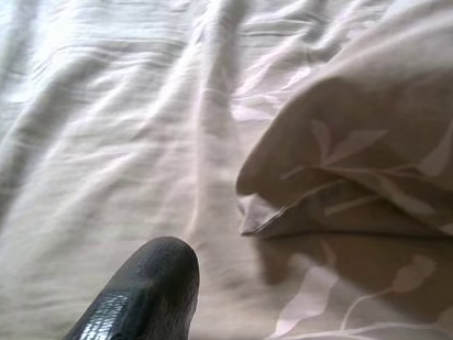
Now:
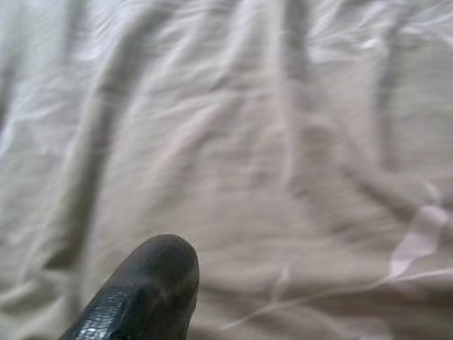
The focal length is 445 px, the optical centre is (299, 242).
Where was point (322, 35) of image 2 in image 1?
[247, 95]
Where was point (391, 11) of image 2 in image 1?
[315, 77]
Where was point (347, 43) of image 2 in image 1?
[269, 103]
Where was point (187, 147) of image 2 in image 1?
[96, 194]
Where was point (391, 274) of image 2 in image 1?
[275, 334]
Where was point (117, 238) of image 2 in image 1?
[5, 282]
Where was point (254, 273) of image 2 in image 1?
hidden
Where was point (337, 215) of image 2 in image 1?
[231, 270]
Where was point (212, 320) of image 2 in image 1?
out of view
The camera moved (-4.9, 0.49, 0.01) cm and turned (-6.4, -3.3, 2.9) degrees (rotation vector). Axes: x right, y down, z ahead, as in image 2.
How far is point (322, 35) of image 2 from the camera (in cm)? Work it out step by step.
Same point in image 1: (247, 95)
Lens distortion: small
Corrected for the turn = (247, 95) rotated by (6.4, 3.3, -2.9) degrees = (262, 41)
Shift in x = 262 - 322 = -60 px
Pixels from centre = 262 - 299 = -37 px
Depth = (focal length * move right - pixels from centre * move ahead) / shift = (445 * (-4.9) - (-37) * 0.01) / (-60) = (-2180.5 - (-0.37)) / (-60) = -2180.13 / (-60) = 36.3 cm
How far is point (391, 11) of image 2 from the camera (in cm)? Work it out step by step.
Same point in image 1: (315, 77)
Lens distortion: small
Corrected for the turn = (315, 77) rotated by (6.4, 3.3, -2.9) degrees = (332, 16)
Shift in x = 332 - 391 = -59 px
Pixels from centre = 332 - 299 = 33 px
Depth = (focal length * move right - pixels from centre * move ahead) / shift = (445 * (-4.9) - 33 * 0.01) / (-59) = (-2180.5 - 0.33) / (-59) = -2180.83 / (-59) = 37.0 cm
